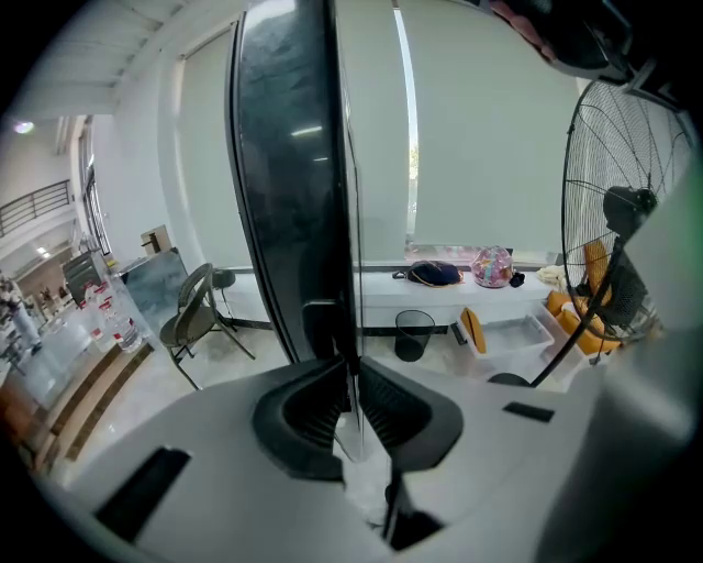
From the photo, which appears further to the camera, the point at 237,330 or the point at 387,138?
the point at 237,330

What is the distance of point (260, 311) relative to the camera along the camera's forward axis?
45.30 inches

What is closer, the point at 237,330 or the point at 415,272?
the point at 415,272

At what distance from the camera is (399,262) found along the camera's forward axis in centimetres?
109.6

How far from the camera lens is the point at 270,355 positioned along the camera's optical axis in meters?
1.02

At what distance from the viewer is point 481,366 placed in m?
0.75

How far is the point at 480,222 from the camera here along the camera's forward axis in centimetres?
89.4

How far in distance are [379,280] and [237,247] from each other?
1089mm

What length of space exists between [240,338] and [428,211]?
1647 mm

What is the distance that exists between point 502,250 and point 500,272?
0.478ft

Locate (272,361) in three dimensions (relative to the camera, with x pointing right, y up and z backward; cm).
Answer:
(-53.9, -55.1, -98.4)

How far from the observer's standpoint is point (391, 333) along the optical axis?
1.12 metres

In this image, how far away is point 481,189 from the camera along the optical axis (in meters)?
0.79

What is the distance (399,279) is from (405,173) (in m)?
0.66

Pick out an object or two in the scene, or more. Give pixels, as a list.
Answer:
- door (289, 165)

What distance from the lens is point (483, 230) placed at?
0.91 m

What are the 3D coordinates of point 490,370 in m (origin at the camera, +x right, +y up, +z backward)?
(0.813, -0.537, -0.738)

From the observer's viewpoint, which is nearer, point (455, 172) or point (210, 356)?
point (455, 172)
